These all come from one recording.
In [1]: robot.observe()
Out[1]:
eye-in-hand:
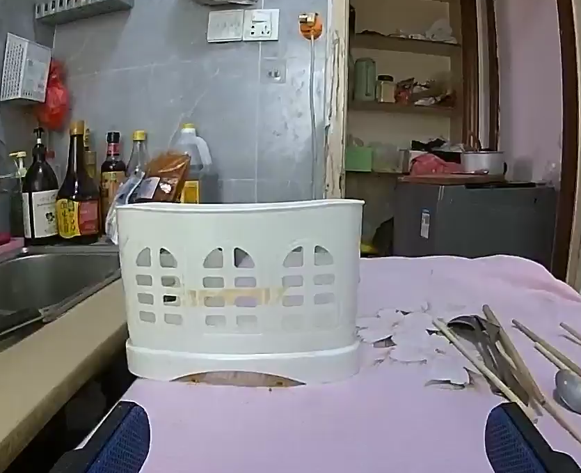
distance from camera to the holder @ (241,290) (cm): 28.7
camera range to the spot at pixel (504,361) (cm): 31.9
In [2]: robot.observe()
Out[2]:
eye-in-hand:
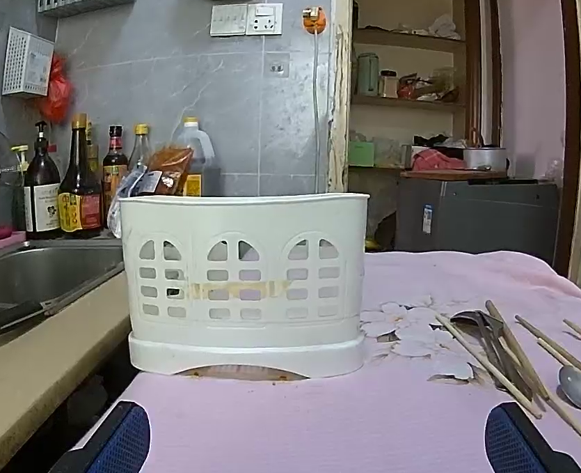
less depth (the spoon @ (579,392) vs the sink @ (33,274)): spoon
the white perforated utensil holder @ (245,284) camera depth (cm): 28.6
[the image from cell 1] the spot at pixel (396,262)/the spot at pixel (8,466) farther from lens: spot at pixel (396,262)
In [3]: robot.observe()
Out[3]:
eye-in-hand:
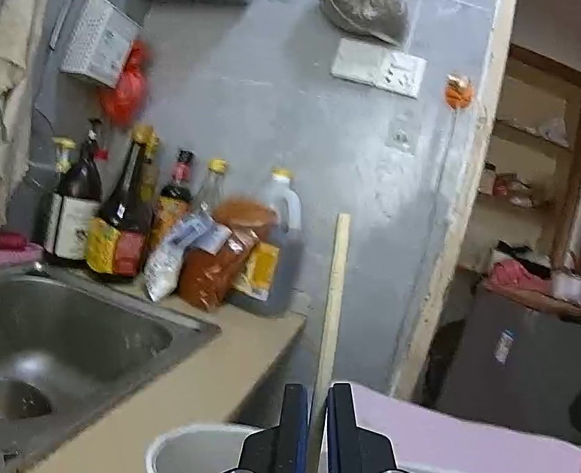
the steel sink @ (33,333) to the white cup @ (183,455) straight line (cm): 59.2
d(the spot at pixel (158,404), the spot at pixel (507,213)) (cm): 205.7
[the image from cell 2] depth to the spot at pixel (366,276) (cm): 55.3
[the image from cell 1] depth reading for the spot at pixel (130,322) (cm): 31.1
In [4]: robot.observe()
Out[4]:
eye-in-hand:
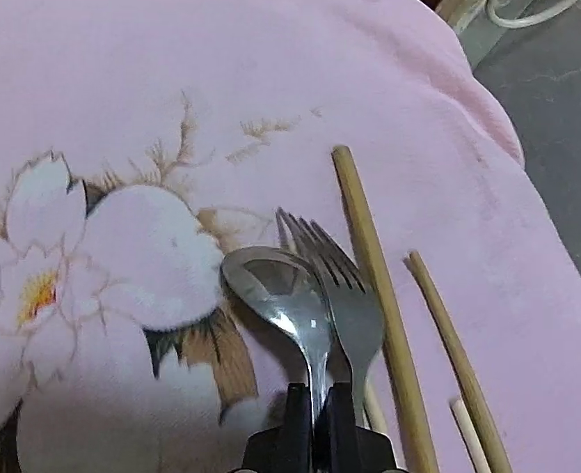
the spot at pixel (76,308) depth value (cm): 10.7
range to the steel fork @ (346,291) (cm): 14.2
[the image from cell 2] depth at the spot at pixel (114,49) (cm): 96.8
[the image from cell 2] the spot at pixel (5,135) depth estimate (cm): 81.6
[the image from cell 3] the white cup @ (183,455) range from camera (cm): 11.5
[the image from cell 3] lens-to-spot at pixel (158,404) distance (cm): 34.6
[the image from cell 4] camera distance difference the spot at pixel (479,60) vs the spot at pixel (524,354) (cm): 69.2
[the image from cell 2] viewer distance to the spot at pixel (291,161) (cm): 99.7
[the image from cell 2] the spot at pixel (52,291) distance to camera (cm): 76.8
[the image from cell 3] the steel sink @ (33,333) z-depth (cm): 57.1
